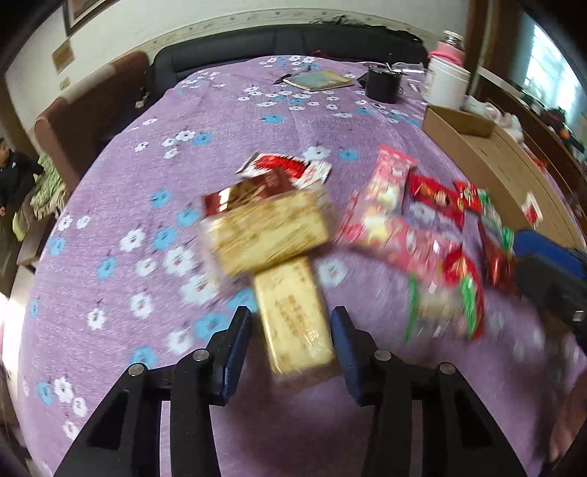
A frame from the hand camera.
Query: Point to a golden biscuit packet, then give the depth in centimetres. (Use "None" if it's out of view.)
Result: column 294, row 316, 12 centimetres
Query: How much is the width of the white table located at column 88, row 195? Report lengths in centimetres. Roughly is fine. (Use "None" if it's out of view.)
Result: None
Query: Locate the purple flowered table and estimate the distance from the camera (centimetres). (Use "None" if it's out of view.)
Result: column 128, row 176, 20 centimetres
